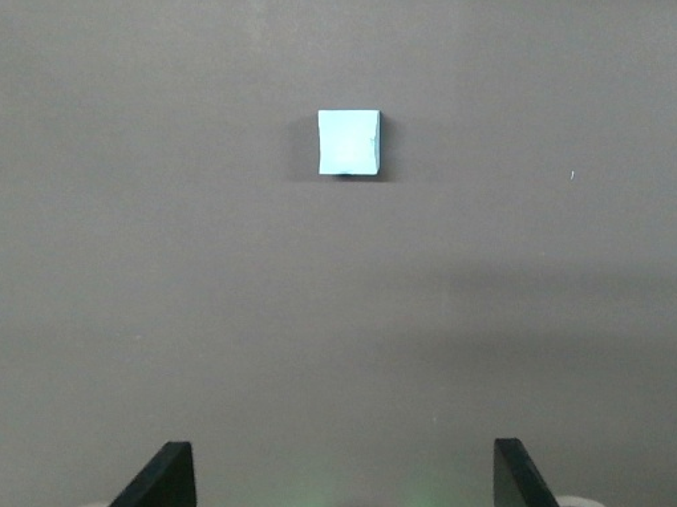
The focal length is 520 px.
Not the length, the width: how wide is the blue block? 6.0 centimetres.
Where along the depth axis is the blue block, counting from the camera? 52.8 centimetres.
